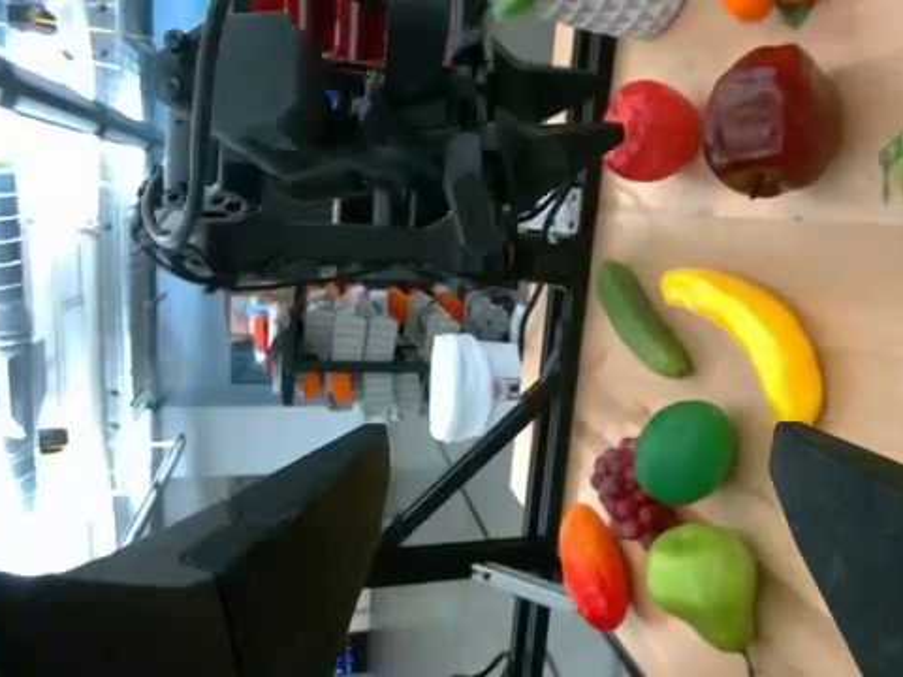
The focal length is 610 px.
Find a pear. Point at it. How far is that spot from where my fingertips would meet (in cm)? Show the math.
Where the fingertips would meet: at (578, 446), depth ≈ 10.9 cm
Pear: at (702, 576), depth ≈ 40.0 cm
Ahead = object depth − fingertip depth = 40.0 − 10.9 = 29.1 cm
Right of the fingertips ≈ 11.0 cm
Down from the fingertips ≈ 13.6 cm
Distance = √(ahead² + right² + down²) = √(29.1² + 11.0² + 13.6²) = 34.0 cm
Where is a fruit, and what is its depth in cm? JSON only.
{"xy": [715, 294], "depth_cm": 42.5}
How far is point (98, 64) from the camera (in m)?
3.98
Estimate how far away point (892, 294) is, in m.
0.33
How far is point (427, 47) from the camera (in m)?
0.32
